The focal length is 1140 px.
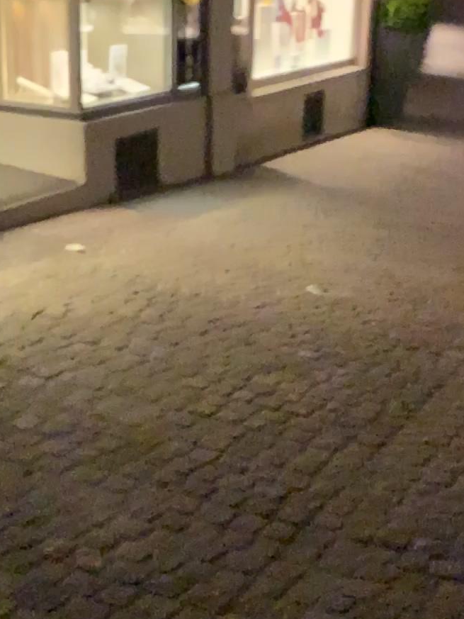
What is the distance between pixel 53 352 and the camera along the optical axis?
14.4 ft

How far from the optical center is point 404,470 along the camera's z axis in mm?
3565

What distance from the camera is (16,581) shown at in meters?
2.73

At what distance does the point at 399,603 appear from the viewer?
275 cm

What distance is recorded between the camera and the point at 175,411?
12.9 ft

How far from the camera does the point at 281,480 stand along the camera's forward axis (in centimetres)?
344

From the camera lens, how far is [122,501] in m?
3.21

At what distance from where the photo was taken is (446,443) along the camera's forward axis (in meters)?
3.80

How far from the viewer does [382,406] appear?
13.5 feet
